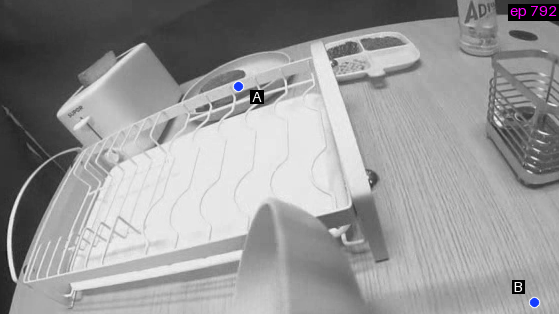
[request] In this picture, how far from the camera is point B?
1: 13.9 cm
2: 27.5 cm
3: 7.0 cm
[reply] 1
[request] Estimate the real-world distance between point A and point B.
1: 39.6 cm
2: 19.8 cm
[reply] 1
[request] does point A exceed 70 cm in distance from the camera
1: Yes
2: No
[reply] 2
